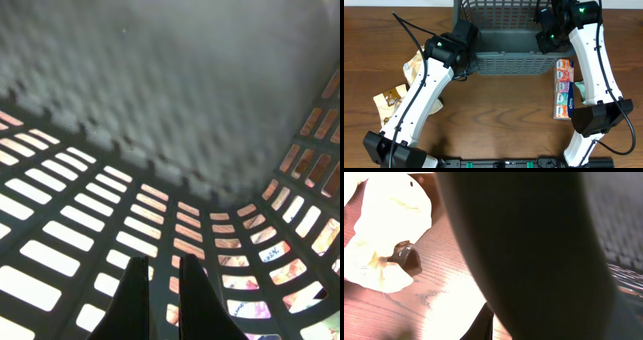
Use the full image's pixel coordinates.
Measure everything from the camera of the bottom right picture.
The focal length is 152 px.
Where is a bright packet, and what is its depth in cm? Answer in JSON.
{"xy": [390, 223], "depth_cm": 23.3}
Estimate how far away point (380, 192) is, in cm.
24.8
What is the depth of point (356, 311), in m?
0.30
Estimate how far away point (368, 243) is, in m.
0.24
